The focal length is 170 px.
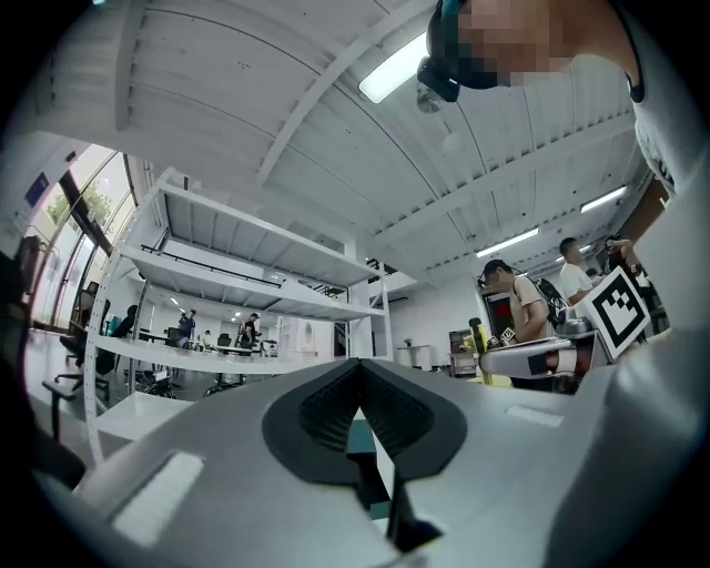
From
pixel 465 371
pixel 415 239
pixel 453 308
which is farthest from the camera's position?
pixel 453 308

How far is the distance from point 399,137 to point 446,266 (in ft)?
10.490

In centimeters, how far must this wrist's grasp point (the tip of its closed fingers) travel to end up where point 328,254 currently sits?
124.0

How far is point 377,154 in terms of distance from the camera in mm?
1459

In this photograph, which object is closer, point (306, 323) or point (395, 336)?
point (306, 323)

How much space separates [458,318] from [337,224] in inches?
159.45

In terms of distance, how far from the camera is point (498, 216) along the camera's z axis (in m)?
2.213

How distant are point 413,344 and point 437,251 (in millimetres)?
2806

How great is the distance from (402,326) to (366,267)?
3.882m

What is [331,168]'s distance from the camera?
1.582m

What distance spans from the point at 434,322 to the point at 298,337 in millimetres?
3862

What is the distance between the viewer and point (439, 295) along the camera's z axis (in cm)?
459.3

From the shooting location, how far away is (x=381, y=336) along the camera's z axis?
5142mm

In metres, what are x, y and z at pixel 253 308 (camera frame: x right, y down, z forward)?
(-0.864, 0.234, 1.245)

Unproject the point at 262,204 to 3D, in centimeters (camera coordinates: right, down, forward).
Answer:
(-104.9, -84.0, 160.1)

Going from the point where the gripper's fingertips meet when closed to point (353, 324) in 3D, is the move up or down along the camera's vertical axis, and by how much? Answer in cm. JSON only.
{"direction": "down", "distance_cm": 45.3}

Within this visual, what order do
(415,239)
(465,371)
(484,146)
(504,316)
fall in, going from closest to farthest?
(484,146) → (415,239) → (465,371) → (504,316)

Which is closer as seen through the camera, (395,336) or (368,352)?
(368,352)

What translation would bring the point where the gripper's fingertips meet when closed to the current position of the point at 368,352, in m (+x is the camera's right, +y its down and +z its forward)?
(0.118, 0.760, 1.699)

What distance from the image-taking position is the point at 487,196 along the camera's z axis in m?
1.883

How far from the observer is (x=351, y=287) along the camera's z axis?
81.86 inches

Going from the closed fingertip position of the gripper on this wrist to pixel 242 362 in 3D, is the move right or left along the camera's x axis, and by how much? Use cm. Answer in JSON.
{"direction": "left", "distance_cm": 60.3}

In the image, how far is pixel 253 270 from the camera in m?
5.109

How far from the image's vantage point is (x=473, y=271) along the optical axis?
13.603 feet

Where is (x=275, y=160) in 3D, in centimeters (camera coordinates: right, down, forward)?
(-75.7, -111.5, 125.4)

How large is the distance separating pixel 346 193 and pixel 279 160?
2.827 feet

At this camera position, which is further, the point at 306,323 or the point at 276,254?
the point at 306,323
